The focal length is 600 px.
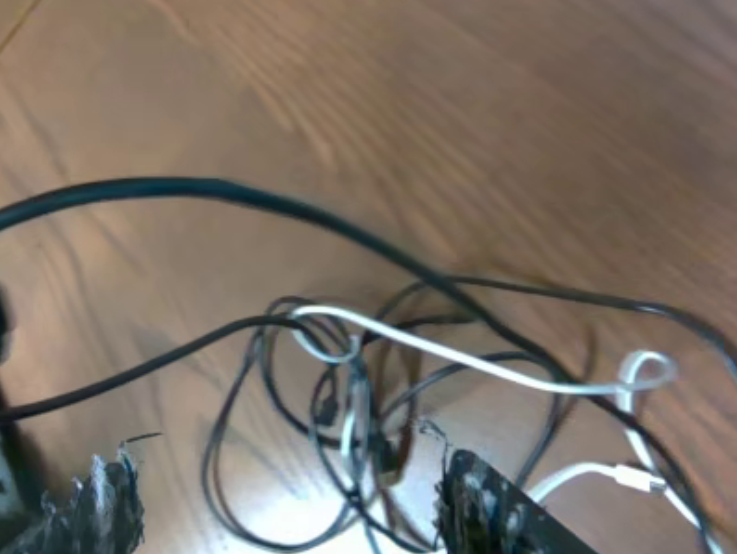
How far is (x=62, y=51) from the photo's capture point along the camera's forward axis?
2.168 ft

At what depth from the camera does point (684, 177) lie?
1.284 ft

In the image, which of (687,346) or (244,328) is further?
(244,328)

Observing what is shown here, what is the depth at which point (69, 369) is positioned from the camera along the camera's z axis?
0.530 meters

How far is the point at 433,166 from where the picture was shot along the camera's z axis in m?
0.451

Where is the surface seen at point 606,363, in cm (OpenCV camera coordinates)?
(13.7, 5.1, 37.7)

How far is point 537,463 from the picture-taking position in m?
0.375

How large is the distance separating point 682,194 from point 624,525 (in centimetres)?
19.4

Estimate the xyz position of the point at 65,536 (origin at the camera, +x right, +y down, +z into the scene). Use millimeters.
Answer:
(-37, 32, 69)

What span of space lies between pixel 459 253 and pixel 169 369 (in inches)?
9.96

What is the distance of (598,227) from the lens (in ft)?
1.314

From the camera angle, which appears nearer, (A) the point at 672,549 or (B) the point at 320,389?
(A) the point at 672,549

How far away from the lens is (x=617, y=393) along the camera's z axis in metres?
0.371

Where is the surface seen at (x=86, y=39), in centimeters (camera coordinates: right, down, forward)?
(-31.8, -26.9, 64.7)

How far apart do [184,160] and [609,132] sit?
34.6 centimetres

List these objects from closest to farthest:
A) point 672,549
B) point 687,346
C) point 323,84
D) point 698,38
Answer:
point 672,549 < point 687,346 < point 698,38 < point 323,84

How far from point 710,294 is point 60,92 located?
0.640 meters

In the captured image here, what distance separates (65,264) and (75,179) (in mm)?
94

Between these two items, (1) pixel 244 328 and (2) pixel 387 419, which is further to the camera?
(1) pixel 244 328

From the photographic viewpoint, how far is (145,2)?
624 mm

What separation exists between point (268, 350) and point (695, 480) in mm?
279

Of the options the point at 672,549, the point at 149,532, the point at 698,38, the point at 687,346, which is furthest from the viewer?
the point at 149,532

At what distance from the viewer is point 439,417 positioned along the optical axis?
402mm
